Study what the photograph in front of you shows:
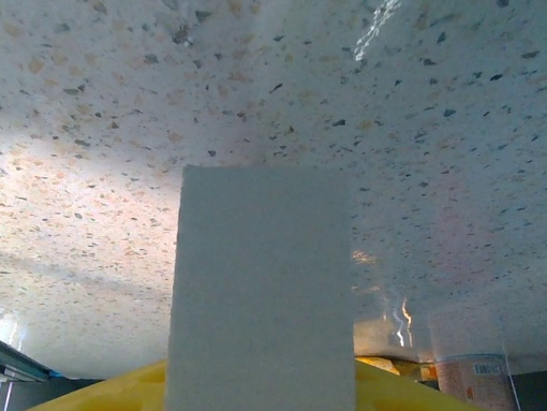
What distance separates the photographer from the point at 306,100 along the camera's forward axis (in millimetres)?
100

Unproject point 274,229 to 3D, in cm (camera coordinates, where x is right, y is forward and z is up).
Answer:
(0.0, 7.1, -0.4)

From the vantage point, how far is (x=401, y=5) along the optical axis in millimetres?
79

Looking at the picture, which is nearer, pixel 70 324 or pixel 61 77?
pixel 61 77

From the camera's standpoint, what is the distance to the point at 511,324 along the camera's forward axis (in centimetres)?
33.0

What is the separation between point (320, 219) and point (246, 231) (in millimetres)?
13

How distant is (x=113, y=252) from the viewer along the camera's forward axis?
18.2 centimetres

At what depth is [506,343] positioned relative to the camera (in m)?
0.405

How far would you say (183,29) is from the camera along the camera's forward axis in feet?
0.266

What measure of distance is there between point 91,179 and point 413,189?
0.103m

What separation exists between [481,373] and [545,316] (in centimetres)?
19.3

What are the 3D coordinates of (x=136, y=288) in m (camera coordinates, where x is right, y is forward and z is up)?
(-0.077, 0.228, -0.046)

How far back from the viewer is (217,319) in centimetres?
6.7

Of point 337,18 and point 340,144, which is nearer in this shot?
point 337,18

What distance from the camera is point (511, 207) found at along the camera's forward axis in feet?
0.497

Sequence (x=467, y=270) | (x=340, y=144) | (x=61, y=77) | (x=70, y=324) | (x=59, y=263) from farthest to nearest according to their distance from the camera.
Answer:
(x=70, y=324)
(x=467, y=270)
(x=59, y=263)
(x=340, y=144)
(x=61, y=77)

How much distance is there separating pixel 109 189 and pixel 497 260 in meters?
0.174

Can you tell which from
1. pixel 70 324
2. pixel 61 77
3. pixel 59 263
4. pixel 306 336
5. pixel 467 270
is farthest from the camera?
pixel 70 324

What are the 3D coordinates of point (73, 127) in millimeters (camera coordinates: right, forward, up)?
(-52, 105, 20)

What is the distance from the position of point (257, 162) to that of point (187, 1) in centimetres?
5.4

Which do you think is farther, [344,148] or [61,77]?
[344,148]

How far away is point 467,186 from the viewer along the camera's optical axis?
0.138 metres

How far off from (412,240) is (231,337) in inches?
5.02
